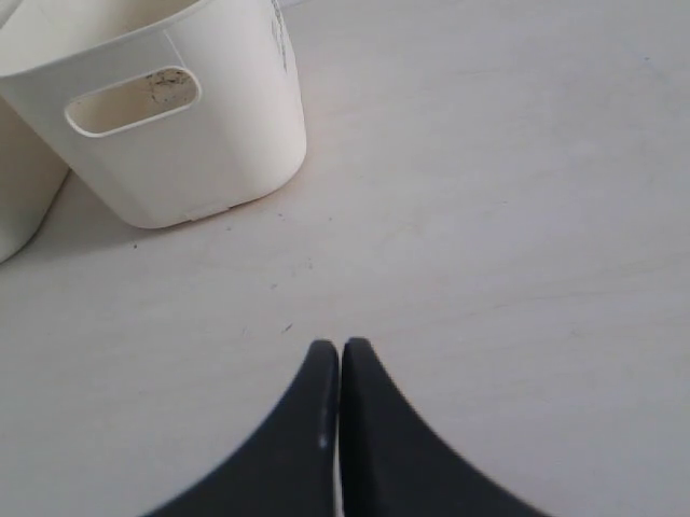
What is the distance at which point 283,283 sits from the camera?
32.3cm

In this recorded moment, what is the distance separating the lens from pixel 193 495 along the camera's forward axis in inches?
2.44

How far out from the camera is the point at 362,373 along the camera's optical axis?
3.94 inches

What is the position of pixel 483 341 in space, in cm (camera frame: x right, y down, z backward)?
(6.7, 5.1, -25.6)

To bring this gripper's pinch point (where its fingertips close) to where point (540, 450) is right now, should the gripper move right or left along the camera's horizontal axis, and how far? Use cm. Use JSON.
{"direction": "right", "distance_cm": 8.0}

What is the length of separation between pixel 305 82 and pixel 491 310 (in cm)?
30.3

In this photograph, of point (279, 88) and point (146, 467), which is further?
point (279, 88)

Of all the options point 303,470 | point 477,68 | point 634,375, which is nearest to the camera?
point 303,470

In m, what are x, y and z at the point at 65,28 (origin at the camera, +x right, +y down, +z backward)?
(-0.235, -0.174, -0.452)

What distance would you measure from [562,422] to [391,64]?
33.4 cm

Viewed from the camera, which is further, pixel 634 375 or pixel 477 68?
pixel 477 68

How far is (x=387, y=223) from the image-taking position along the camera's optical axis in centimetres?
33.1

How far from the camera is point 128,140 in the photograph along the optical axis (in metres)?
0.326

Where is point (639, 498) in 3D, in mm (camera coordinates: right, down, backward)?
(108, 96, -195)

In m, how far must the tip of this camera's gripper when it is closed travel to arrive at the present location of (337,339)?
0.165

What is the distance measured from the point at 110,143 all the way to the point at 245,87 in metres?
0.088

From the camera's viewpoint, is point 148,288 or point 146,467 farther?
point 148,288

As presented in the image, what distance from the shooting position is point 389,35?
0.501 m

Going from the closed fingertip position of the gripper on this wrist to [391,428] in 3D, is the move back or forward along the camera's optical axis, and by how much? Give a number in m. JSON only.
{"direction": "back", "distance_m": 0.038}

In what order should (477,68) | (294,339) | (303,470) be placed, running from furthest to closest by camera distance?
(477,68), (294,339), (303,470)

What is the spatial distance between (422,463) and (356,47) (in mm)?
478

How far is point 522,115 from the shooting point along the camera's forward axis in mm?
362

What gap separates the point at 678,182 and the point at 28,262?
1.471ft

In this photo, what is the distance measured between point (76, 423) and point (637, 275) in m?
0.304

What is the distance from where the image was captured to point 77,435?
0.292 m

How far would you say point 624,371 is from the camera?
22.8 cm

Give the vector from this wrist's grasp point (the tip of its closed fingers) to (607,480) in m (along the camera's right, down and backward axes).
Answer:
(0.100, 0.061, -0.082)
